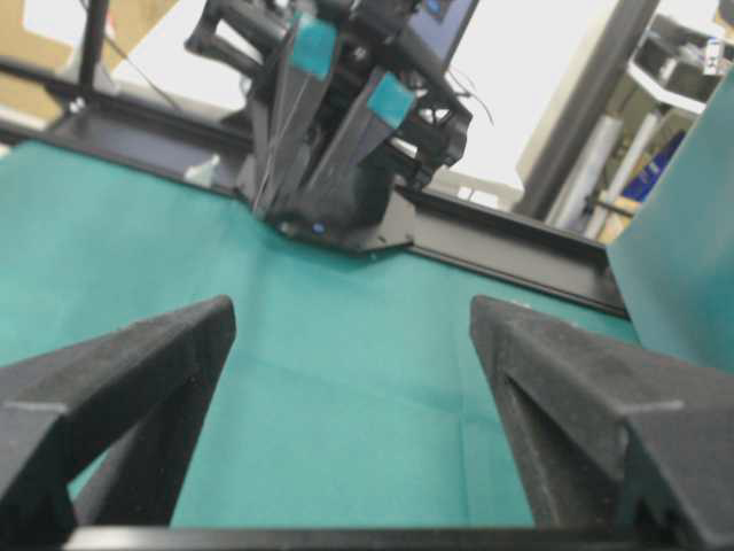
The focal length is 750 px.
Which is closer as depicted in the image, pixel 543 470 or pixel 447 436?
pixel 543 470

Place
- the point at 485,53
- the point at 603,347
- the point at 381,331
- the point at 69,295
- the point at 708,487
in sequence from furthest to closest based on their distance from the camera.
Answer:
1. the point at 485,53
2. the point at 381,331
3. the point at 69,295
4. the point at 603,347
5. the point at 708,487

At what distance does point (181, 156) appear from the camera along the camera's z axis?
902 mm

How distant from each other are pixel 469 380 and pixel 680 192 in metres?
0.396

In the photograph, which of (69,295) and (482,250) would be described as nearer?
(69,295)

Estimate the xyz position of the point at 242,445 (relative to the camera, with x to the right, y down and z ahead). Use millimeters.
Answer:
(-87, 116, 530)

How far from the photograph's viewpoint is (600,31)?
266.1 centimetres

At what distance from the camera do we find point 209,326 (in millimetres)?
138

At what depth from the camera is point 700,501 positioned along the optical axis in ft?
0.255

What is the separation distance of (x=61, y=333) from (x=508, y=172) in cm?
94.8

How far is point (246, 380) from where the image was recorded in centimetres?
59.0

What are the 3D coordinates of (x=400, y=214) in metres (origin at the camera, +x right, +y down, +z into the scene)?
(0.045, -0.085, 0.909)

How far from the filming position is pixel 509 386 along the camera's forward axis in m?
0.135

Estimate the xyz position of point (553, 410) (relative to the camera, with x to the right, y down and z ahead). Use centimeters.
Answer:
(2.9, 1.9, 11.2)

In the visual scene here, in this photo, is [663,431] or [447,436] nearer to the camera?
[663,431]

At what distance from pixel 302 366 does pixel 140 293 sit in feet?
0.508

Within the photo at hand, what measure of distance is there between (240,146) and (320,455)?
545mm

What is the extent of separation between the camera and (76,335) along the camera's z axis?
57.2 cm

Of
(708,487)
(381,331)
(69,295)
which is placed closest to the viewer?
(708,487)

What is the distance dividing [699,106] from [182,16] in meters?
1.654

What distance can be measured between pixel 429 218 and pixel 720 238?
0.349 meters

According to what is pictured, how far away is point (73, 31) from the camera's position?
7.914 ft

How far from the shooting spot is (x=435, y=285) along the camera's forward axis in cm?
82.2
